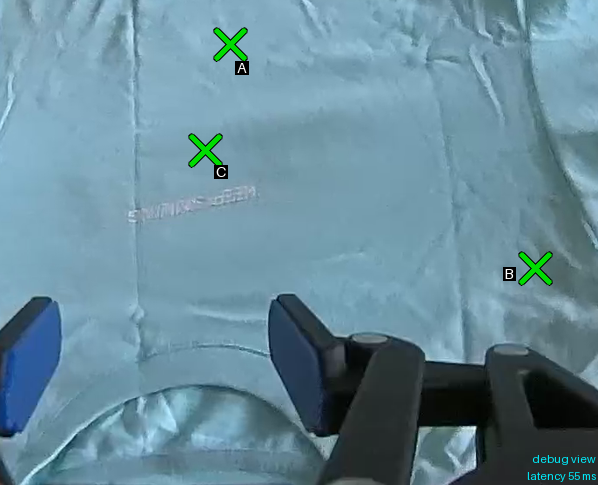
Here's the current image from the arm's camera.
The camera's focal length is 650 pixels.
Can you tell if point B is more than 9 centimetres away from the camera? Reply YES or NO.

YES

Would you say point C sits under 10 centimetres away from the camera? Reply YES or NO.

NO

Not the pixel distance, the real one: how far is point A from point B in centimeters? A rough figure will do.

around 19 centimetres

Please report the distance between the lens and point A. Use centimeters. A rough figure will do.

around 33 centimetres

